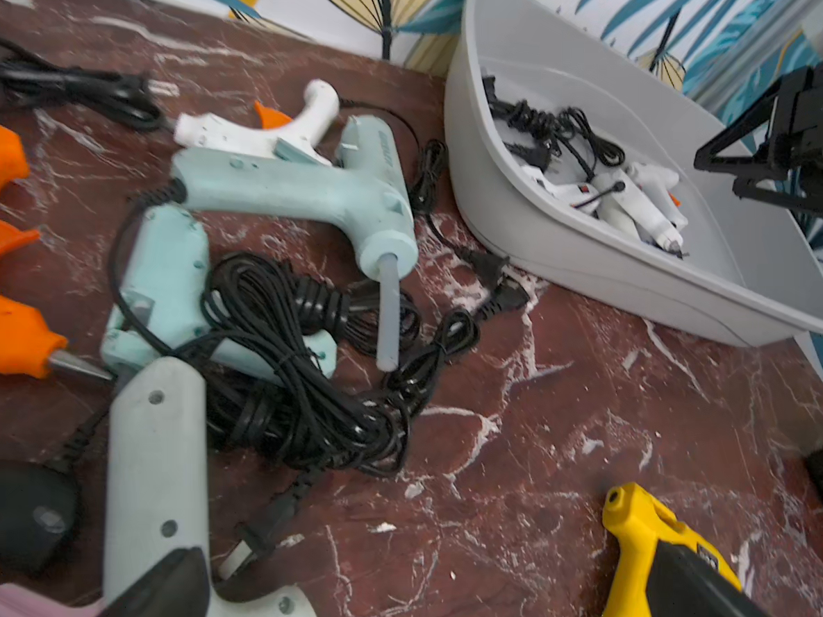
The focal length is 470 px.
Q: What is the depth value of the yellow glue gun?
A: 30.8 centimetres.
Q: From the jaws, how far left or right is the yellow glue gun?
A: Right by 14.0 centimetres.
